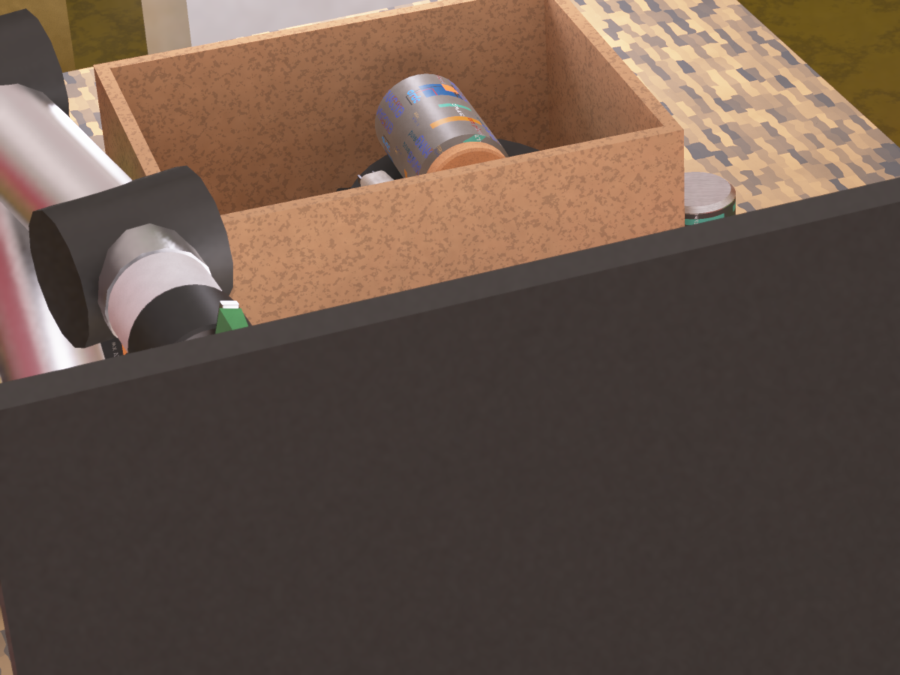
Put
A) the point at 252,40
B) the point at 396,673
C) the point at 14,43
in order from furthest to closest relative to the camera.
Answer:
the point at 252,40 > the point at 14,43 > the point at 396,673

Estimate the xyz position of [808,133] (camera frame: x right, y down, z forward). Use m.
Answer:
(0.335, -0.191, 2.483)

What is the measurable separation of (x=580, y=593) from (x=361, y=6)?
2395 millimetres

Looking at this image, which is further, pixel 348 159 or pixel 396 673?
pixel 348 159

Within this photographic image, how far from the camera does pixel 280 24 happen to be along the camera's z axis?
3524 mm

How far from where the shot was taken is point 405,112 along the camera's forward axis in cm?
213.5

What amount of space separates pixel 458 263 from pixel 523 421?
2.840 feet

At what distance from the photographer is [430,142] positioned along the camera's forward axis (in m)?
2.084

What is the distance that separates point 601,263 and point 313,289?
86.8 cm

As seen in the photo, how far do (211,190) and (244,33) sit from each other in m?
1.281

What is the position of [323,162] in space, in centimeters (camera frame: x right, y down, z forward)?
(-10.8, -15.0, 228.4)

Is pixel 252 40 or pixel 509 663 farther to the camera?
pixel 252 40

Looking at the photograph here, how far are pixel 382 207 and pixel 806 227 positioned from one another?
84.1cm

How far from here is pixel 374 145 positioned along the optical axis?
7.516 feet

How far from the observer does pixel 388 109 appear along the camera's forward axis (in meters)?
2.159

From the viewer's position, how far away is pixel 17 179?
1.762m

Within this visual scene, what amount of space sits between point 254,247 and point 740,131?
0.683 metres

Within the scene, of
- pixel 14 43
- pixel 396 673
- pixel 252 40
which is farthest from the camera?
pixel 252 40

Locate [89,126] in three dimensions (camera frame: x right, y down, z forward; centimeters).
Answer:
(-34.9, -20.4, 257.5)

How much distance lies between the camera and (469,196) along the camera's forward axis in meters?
2.003

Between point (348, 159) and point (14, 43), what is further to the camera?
point (348, 159)

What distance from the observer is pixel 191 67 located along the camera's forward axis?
7.219 ft

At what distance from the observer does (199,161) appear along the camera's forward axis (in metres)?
2.246
